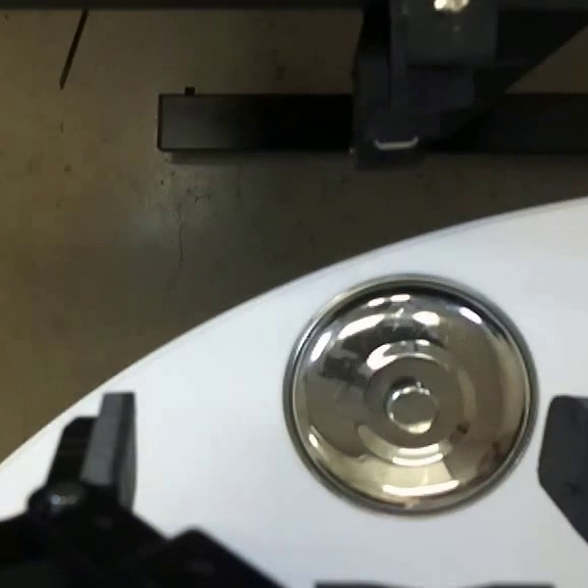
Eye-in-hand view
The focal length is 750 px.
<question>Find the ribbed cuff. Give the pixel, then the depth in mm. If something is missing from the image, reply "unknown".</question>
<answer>unknown</answer>
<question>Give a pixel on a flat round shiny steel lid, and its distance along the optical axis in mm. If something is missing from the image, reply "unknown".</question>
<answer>(359, 427), 285 millimeters</answer>
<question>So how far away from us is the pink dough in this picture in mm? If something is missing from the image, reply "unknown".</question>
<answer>unknown</answer>
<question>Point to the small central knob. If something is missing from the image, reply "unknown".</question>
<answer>(411, 407)</answer>
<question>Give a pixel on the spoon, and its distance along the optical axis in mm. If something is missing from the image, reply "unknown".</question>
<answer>unknown</answer>
